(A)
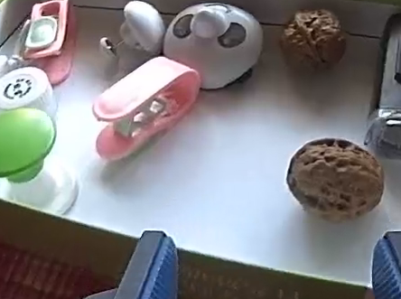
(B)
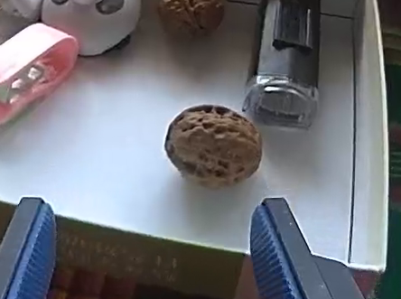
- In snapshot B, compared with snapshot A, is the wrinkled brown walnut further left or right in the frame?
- left
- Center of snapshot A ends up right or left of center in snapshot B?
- left
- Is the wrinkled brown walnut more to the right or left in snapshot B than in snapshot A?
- left
